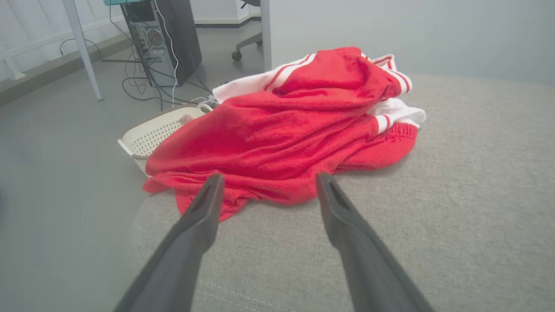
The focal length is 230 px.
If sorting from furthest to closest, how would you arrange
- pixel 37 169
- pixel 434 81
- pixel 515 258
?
pixel 37 169, pixel 434 81, pixel 515 258

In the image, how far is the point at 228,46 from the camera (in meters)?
1.99

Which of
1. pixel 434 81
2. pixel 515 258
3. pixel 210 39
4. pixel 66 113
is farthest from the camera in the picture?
pixel 210 39

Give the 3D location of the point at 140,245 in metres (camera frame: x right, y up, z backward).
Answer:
(-0.131, -0.085, -0.218)

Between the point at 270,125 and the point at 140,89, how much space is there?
5.436 ft

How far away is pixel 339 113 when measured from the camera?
0.732ft

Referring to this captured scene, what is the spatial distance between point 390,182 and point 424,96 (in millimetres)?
198

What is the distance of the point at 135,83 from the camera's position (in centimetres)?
159.8

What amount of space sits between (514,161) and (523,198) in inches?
2.02

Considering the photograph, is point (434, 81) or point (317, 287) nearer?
point (317, 287)

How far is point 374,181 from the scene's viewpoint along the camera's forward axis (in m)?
0.24

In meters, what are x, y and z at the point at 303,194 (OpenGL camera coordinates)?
(0.023, -0.035, -0.211)

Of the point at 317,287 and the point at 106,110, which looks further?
the point at 106,110

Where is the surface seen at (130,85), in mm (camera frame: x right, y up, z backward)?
(-1040, 497, -1581)

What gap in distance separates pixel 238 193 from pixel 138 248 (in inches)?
4.23

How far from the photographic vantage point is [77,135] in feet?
3.98

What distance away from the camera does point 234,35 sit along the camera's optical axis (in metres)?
2.20

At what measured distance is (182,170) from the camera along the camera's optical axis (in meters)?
0.26

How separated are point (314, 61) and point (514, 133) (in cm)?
25.7

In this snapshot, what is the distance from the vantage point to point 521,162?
0.780 ft

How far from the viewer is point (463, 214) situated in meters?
0.21

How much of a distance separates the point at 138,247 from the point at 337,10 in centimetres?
71.3

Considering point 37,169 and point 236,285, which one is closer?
point 236,285
